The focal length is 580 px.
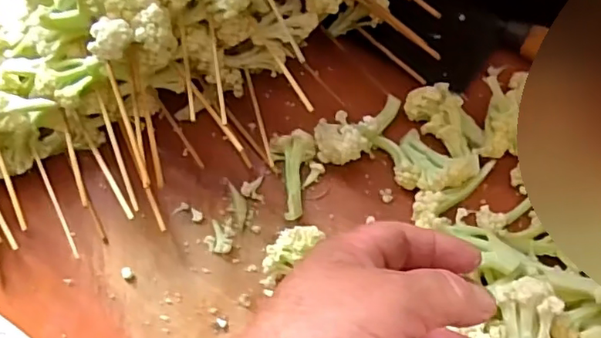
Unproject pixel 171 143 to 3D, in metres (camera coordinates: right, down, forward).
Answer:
(-0.100, -0.020, 0.449)

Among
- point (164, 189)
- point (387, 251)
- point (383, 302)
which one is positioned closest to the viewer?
point (383, 302)

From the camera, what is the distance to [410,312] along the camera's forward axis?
21.0 centimetres

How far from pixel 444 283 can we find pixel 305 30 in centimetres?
26.7

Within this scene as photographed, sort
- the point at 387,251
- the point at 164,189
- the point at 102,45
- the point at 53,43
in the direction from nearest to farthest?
1. the point at 387,251
2. the point at 102,45
3. the point at 53,43
4. the point at 164,189

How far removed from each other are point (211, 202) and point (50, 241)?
125 millimetres

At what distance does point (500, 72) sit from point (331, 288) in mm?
318

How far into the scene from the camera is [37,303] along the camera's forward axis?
1.362 ft

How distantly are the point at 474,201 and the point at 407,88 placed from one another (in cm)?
9.9

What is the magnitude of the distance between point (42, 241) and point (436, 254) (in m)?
0.30

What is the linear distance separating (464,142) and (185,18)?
21.9 centimetres

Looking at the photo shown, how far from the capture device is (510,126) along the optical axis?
1.337 feet

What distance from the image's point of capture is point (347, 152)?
41.1cm

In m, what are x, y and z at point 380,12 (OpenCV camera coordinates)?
(0.062, -0.121, 0.448)

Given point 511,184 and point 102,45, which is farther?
point 511,184

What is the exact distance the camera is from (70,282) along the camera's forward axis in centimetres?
42.5

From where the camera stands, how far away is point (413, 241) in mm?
278

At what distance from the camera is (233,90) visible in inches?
17.86

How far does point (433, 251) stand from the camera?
0.914 ft

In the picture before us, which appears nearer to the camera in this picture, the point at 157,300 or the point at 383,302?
the point at 383,302

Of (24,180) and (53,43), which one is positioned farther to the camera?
(24,180)

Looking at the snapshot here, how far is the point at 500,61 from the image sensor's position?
0.47m

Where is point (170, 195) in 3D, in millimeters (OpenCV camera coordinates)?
(-99, 20, 437)
